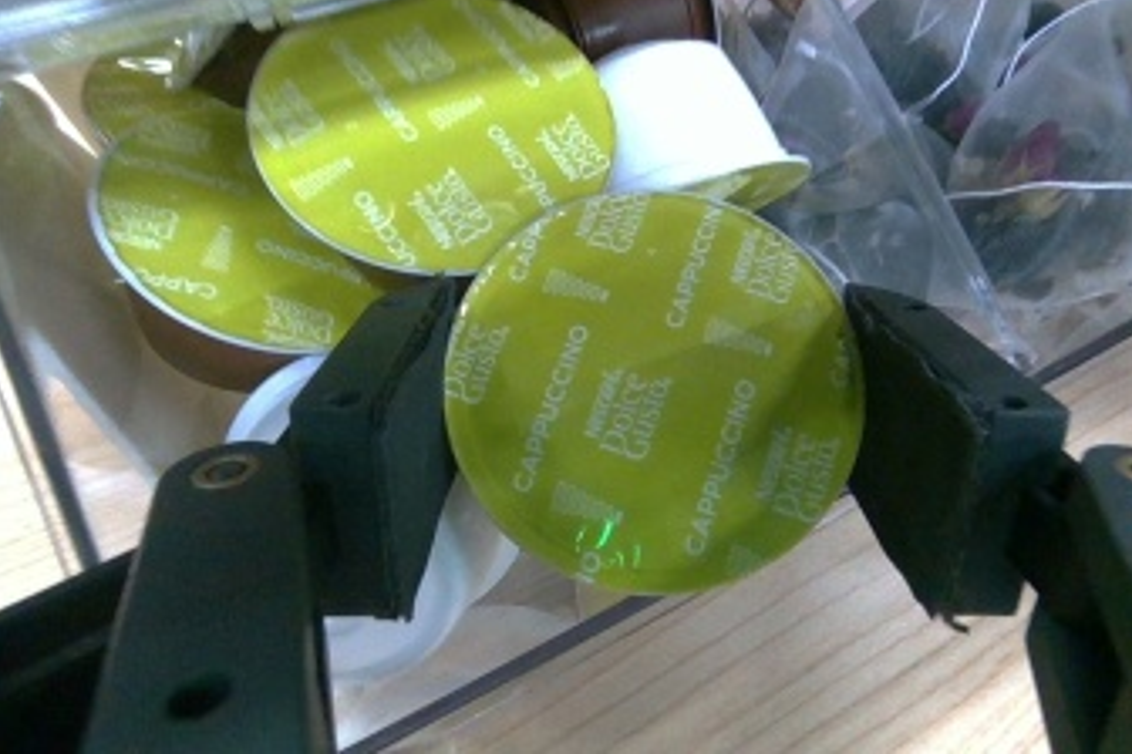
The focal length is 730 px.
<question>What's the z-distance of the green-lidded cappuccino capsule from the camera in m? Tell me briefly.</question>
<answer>0.084 m or so.</answer>
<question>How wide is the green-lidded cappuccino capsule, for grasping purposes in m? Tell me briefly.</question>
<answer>Around 0.049 m across.</answer>
